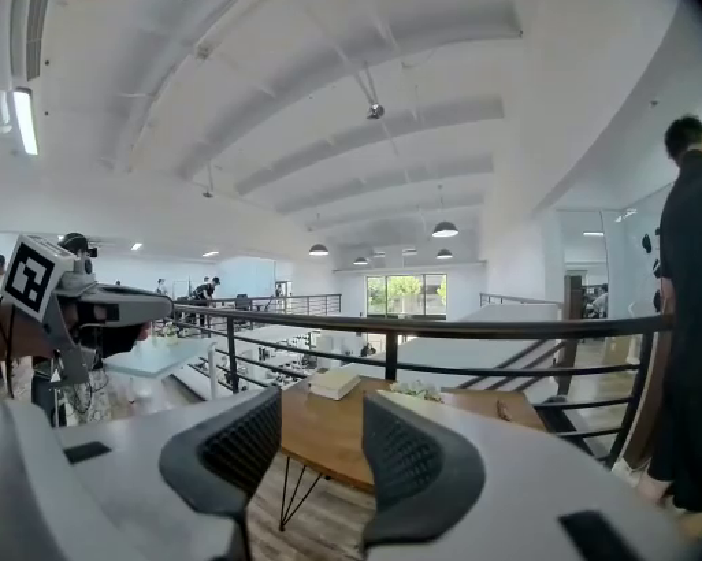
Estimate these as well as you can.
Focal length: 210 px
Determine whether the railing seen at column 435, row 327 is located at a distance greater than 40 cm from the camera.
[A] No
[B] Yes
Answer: [B] Yes
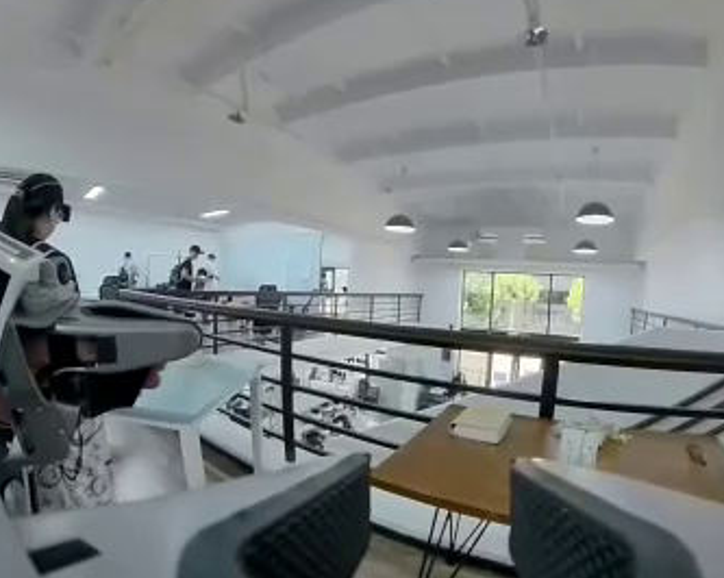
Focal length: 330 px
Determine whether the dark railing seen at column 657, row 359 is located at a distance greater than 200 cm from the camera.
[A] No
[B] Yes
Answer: [A] No
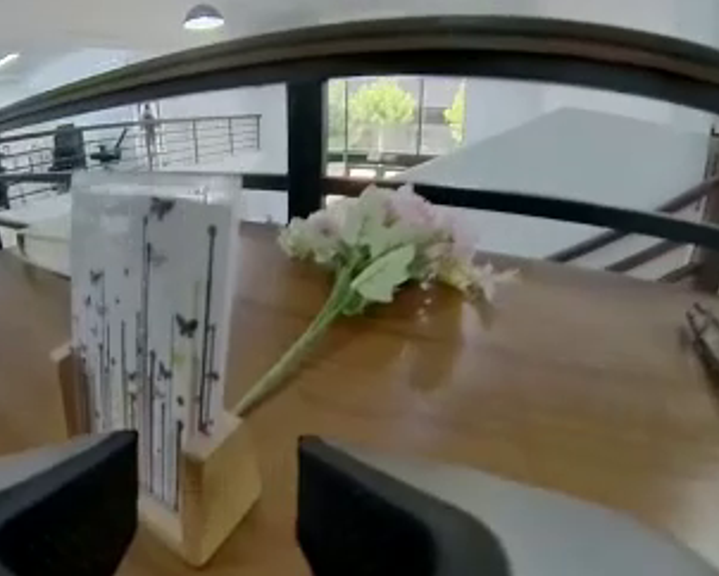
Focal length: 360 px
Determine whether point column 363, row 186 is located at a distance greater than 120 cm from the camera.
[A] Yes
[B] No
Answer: [B] No
